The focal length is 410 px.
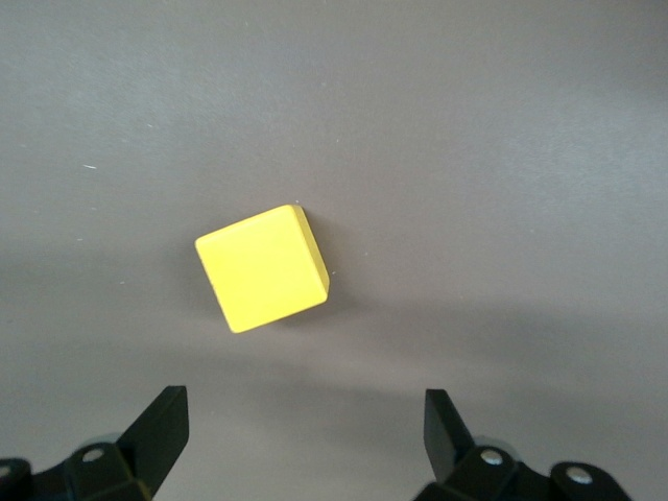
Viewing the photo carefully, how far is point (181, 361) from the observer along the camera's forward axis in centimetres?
24.6

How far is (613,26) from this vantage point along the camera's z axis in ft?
0.727

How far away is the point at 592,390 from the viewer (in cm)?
24.6

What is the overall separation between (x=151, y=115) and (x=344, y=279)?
5.71 inches

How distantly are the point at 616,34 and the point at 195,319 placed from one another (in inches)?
11.42

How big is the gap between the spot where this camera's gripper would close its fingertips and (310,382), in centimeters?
8.6

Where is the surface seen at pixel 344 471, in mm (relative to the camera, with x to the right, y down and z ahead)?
(5, 139, 254)

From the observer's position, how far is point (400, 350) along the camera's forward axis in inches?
9.61

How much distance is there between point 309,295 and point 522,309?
0.133m

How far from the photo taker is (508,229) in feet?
0.771

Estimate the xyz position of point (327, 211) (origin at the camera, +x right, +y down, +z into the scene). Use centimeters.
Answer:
(-0.5, -2.4, 23.5)

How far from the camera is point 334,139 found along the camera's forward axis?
0.229m

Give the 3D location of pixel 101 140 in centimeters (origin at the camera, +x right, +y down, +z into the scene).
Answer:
(-13.5, -6.4, 23.0)

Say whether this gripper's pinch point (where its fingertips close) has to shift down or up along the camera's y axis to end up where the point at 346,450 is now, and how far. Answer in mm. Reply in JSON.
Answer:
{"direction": "down", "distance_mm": 65}

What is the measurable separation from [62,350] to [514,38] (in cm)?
32.3

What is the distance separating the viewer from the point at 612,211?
0.233 m

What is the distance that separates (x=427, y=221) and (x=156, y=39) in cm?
18.4

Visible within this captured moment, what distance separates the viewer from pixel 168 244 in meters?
0.237

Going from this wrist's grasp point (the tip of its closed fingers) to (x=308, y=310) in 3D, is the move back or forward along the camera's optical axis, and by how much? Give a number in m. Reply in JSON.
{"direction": "forward", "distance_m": 0.078}

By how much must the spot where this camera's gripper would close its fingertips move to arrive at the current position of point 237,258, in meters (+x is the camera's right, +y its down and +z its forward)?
(-0.036, -0.057, 0.026)

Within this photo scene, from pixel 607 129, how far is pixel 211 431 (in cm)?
29.7

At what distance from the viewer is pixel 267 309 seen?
0.194m
